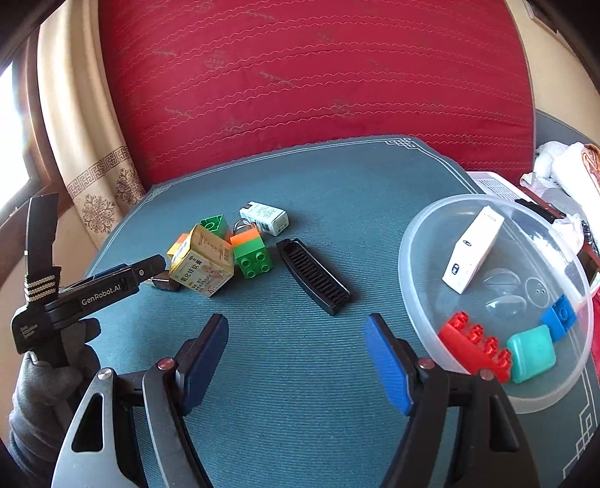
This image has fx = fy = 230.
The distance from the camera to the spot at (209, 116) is 54.4 cm.
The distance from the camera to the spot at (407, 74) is 45.2 cm.
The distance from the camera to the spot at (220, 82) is 48.6 cm.
